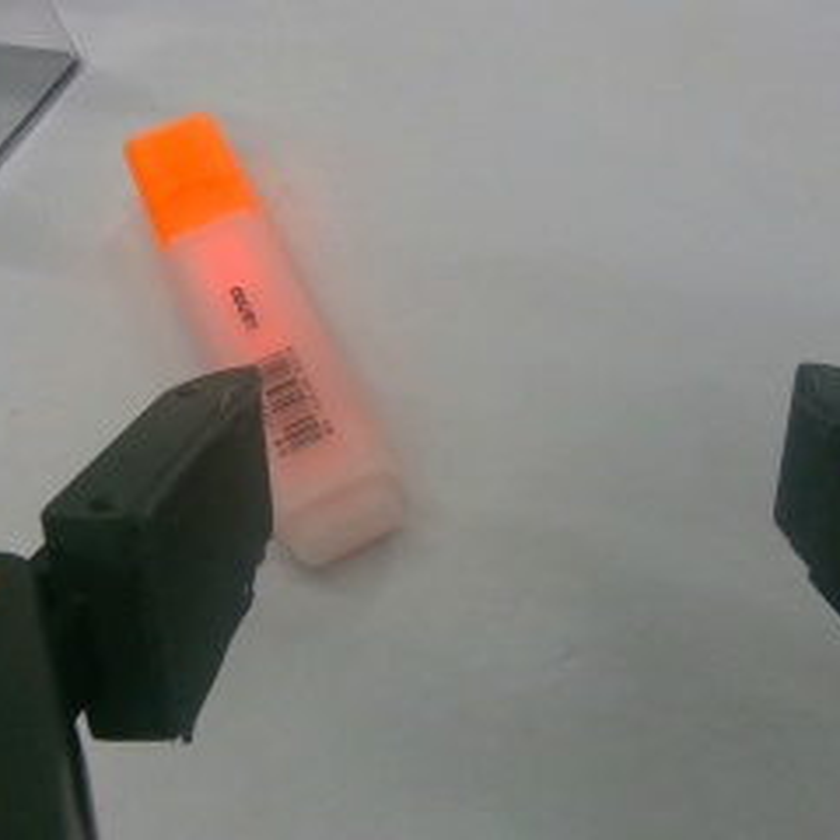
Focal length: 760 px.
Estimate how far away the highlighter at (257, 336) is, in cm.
15.1
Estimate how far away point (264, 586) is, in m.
0.142
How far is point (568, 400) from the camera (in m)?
0.157
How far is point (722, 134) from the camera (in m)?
0.194
